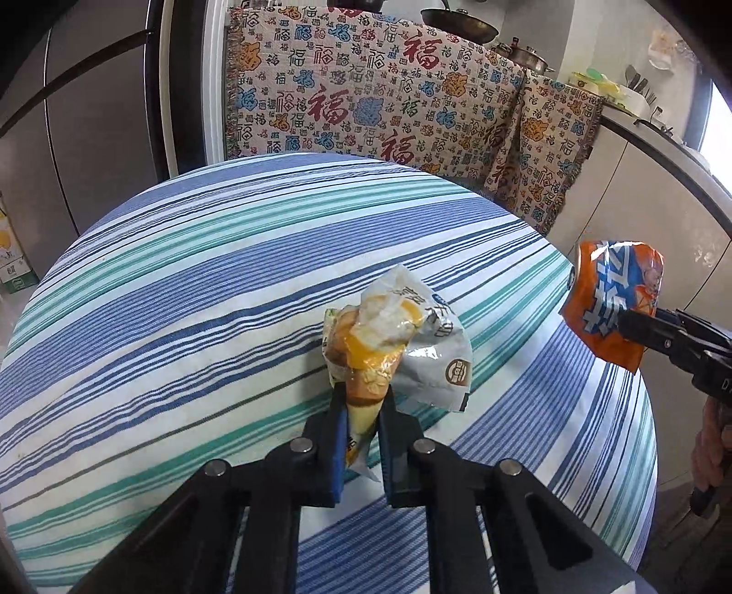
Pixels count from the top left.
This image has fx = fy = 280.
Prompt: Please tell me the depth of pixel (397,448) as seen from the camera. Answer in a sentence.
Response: The depth is 79 millimeters.

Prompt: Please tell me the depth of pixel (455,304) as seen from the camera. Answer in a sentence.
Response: The depth is 204 millimeters.

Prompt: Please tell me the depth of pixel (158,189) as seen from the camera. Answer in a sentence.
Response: The depth is 251 millimeters.

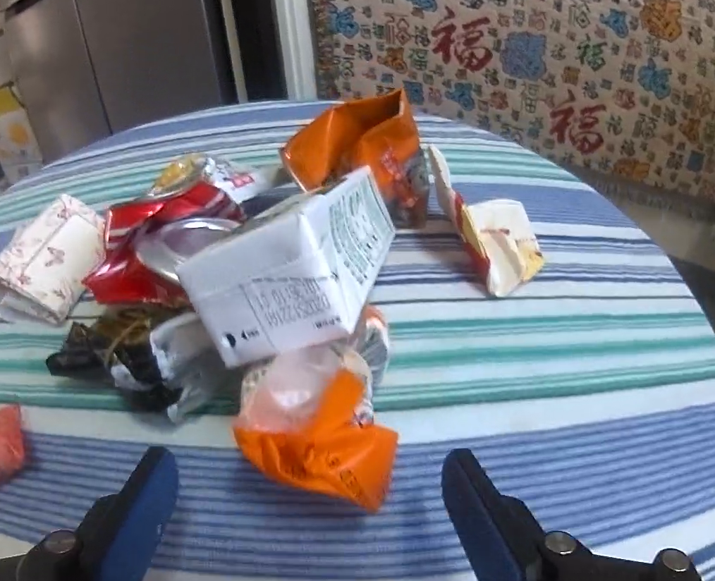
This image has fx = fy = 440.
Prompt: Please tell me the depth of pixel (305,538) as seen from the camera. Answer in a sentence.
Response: The depth is 123 millimeters.

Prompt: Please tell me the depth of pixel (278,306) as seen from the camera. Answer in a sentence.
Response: The depth is 114 millimeters.

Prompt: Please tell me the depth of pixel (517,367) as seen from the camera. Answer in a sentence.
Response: The depth is 178 millimeters.

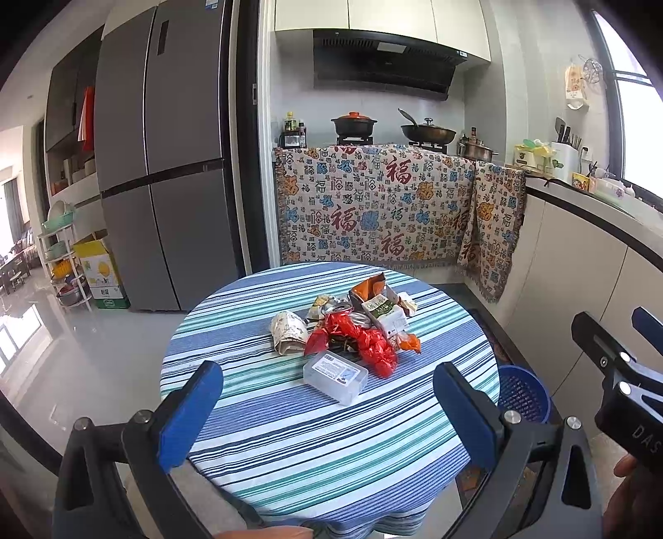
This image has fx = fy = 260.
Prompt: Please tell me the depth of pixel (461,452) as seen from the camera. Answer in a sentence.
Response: The depth is 251 millimeters.

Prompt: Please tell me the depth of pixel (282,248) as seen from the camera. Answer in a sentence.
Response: The depth is 1201 millimeters.

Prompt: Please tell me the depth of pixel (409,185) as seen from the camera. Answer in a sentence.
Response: The depth is 1041 millimeters.

